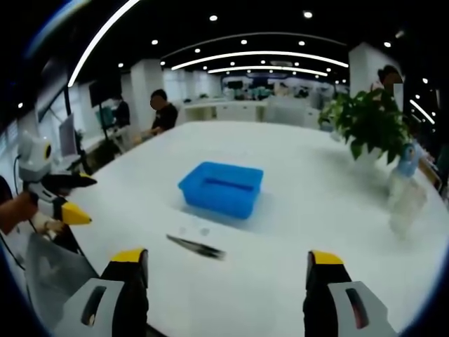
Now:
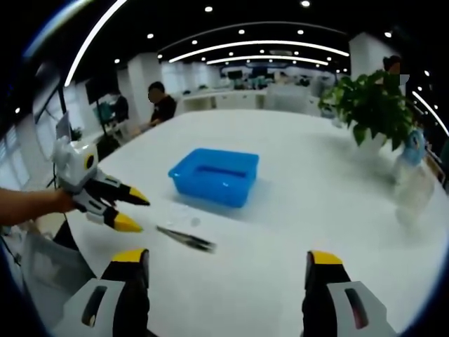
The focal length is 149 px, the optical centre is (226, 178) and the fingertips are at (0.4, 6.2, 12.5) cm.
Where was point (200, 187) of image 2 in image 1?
[210, 199]
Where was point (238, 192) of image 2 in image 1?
[244, 204]
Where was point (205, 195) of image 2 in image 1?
[213, 207]
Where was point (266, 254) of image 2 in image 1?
[270, 260]
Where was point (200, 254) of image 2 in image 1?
[211, 261]
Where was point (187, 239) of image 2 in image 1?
[197, 248]
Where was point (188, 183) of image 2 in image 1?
[197, 195]
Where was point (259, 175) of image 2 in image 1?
[263, 188]
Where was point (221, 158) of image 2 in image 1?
[228, 172]
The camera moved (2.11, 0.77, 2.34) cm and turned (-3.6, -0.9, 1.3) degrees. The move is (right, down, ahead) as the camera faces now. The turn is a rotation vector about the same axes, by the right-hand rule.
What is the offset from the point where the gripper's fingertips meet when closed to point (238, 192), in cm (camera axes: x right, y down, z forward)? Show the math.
Match in image 1: (244, 204)
Lens distortion: small
With the camera's turn undone = (244, 204) rotated by (3.6, 0.9, -1.3) degrees = (247, 194)
Disparity in x = 247 - 238 = 9 px, too small to triangulate
Estimated depth ~ 25.3 cm
Right of the camera = (x - centre x) * depth / focal length = (238 - 226) * 25.3 / 149 = 2.0 cm
Down from the camera = (y - centre y) * depth / focal length = (192 - 178) * 25.3 / 149 = 2.4 cm
From the fingertips = (right, down, depth) - fingertips = (2.0, 2.4, 25.3) - (0.4, 6.2, 12.5) = (1.6, -3.8, 12.8) cm
Between the fingers? no
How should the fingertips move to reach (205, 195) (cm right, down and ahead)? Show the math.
Match in image 1: (213, 207)
Lens distortion: small
With the camera's turn undone = (213, 207) rotated by (3.6, 0.9, -1.3) degrees = (216, 198)
Disparity in x = 216 - 205 = 11 px
Pixels from centre = 216 - 226 = -10 px
Depth = (focal length * move right - pixels from centre * move ahead) / disparity = (149 * 2.11 - (-10) * 2.34) / 11 = (314.39 - (-23.4)) / 11 = 337.79 / 11 = 30.7 cm
Right of the camera ~ -4.5 cm
Down from the camera ~ 3.5 cm
From the fingertips = (right, down, depth) - fingertips = (-4.5, 3.5, 30.7) - (0.4, 6.2, 12.5) = (-4.9, -2.7, 18.2) cm
Between the fingers? no
